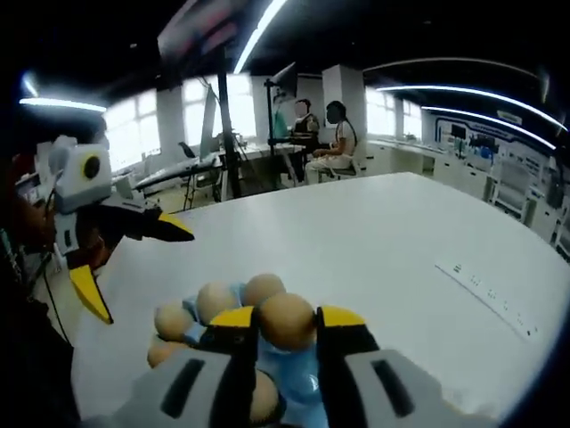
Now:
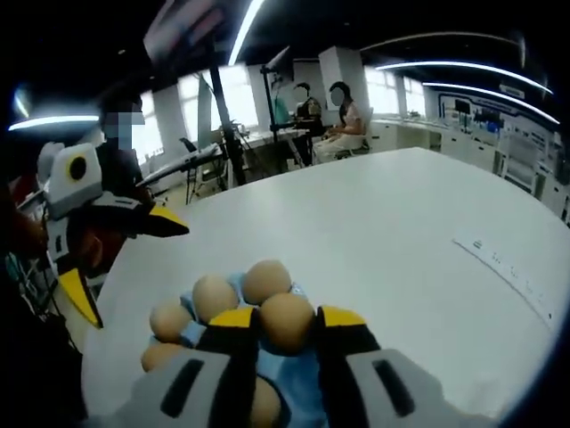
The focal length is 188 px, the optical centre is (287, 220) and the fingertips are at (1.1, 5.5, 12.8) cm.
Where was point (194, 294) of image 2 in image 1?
[198, 300]
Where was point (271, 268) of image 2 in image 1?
[268, 280]
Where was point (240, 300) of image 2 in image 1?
[240, 306]
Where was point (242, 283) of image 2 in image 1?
[242, 292]
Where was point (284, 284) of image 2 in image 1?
[281, 294]
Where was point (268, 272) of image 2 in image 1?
[266, 283]
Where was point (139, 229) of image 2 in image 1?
[146, 232]
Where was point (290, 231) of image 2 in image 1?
[286, 247]
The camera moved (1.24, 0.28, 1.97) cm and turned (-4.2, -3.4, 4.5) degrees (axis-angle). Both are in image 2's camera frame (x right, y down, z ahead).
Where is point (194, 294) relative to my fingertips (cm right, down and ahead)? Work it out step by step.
In image 1: (198, 300)
Lens distortion: large, but it mostly cancels out here
Corrected for the turn = (198, 300) rotated by (4.2, 3.4, -4.5) degrees = (219, 288)
Shift in x = 219 - 194 = 25 px
Pixels from centre = 219 - 287 = -68 px
Depth = (focal length * move right - pixels from centre * move ahead) / shift = (188 * 1.24 - (-68) * 1.97) / 25 = (233.12 - (-133.96)) / 25 = 367.08 / 25 = 14.7 cm
Right of the camera: about -8.5 cm
Down from the camera: about 6.8 cm
From the fingertips = (right, down, depth) - fingertips = (-8.5, 6.8, 14.7) - (1.1, 5.5, 12.8) = (-9.6, 1.3, 1.9) cm
If I closed now, would that point be between the fingertips? no
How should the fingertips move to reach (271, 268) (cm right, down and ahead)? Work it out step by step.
In image 1: (268, 280)
Lens distortion: too large to triangulate
Depth: about 14.4 cm
Right of the camera = (x - centre x) * depth / focal length = (271 - 287) * 14.4 / 188 = -1.2 cm
Down from the camera = (y - centre y) * depth / focal length = (268 - 220) * 14.4 / 188 = 3.7 cm
From the fingertips = (right, down, depth) - fingertips = (-1.2, 3.7, 14.4) - (1.1, 5.5, 12.8) = (-2.3, -1.8, 1.6) cm
If I closed now, would that point be between the fingertips? no
